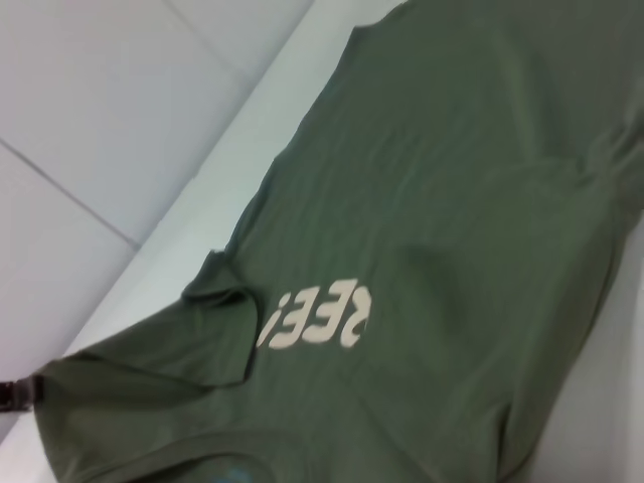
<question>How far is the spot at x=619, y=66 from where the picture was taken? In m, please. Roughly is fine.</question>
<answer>approximately 0.39 metres</answer>
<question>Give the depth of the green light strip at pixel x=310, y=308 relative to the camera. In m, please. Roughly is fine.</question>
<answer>I can't answer that: there isn't a green light strip in the photo.</answer>
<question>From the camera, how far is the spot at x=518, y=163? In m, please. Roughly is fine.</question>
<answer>approximately 0.40 metres</answer>
